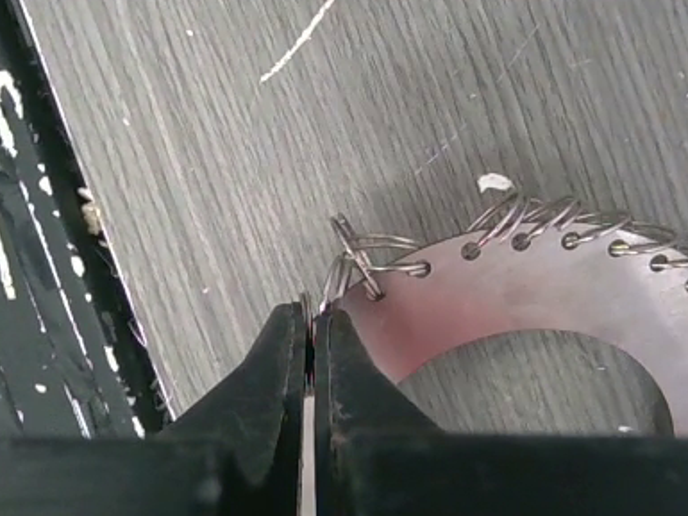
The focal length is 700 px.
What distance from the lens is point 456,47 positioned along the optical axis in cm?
19.4

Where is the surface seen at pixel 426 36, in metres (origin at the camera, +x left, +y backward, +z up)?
(-0.023, -0.194, 0.062)

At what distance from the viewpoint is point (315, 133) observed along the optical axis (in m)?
0.201

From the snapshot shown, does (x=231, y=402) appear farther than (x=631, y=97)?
No

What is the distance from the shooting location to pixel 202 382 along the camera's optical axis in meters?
0.215

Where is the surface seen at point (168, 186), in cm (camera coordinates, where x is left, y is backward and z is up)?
(5.2, -20.8, 2.1)

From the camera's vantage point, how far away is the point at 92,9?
0.669 ft

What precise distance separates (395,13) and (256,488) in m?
0.172

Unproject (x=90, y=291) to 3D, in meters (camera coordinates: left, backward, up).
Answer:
(0.079, -0.216, -0.011)

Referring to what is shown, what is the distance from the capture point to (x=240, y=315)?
0.211m

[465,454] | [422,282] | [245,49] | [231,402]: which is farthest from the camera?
[245,49]

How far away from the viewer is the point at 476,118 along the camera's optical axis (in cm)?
19.6

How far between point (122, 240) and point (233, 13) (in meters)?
0.075

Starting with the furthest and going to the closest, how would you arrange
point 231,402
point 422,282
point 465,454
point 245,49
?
point 245,49 → point 422,282 → point 231,402 → point 465,454

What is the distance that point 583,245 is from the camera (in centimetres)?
17.4

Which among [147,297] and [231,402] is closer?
[231,402]

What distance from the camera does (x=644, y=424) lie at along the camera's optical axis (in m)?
0.201

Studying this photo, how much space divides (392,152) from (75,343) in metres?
0.115

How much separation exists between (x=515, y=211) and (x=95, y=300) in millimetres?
129

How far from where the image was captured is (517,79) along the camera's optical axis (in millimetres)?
193

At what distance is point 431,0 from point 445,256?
0.073m

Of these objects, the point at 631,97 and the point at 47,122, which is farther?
the point at 47,122

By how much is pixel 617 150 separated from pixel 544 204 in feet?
0.081
